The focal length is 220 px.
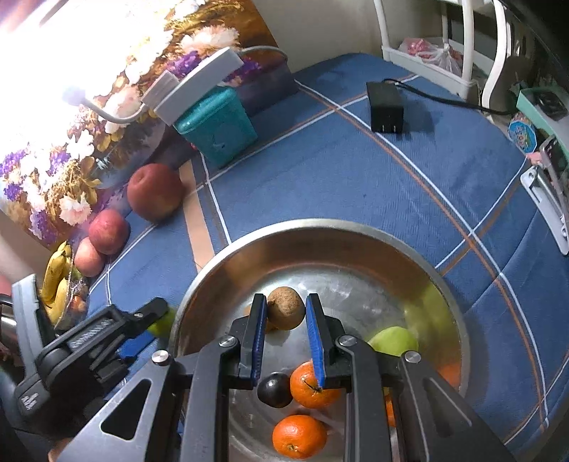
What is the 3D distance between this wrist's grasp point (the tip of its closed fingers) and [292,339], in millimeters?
54

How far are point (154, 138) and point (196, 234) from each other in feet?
0.583

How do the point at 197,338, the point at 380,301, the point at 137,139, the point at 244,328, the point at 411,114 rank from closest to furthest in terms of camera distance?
the point at 244,328, the point at 380,301, the point at 197,338, the point at 411,114, the point at 137,139

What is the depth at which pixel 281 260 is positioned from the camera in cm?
17.8

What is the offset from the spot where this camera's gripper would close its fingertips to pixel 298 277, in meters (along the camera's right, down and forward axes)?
(0.011, -0.009, 0.050)

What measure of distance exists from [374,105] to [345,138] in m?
0.054

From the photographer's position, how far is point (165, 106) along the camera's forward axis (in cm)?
18.3

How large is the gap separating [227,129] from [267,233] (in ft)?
0.500

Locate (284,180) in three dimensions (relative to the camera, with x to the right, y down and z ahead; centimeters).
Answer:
(0.1, -6.8, 22.4)

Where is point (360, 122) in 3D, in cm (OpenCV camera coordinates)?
(9.4, -14.9, 22.4)

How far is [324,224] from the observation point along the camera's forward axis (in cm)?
15.5

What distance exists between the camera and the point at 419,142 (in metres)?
0.189

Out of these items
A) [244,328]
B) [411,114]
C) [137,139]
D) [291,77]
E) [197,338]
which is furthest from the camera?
[291,77]

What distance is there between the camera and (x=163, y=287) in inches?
8.85

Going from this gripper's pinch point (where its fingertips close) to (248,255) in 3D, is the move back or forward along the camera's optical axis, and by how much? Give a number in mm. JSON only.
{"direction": "forward", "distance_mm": 46}

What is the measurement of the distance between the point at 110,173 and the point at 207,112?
0.686 ft

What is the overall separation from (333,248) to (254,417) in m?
0.162

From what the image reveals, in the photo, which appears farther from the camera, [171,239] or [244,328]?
[171,239]

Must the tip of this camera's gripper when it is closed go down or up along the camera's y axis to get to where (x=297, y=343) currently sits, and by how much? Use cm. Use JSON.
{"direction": "down", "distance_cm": 4.3}

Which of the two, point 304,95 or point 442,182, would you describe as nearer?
point 442,182

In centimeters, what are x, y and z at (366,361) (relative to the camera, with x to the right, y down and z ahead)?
(2.9, 4.0, 6.3)

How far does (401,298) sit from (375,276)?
0.090ft

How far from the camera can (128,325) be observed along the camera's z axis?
129 millimetres

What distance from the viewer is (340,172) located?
20.6cm

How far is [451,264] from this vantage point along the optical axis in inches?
5.52

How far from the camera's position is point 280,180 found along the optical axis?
0.226 m

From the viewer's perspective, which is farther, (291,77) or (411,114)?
(291,77)
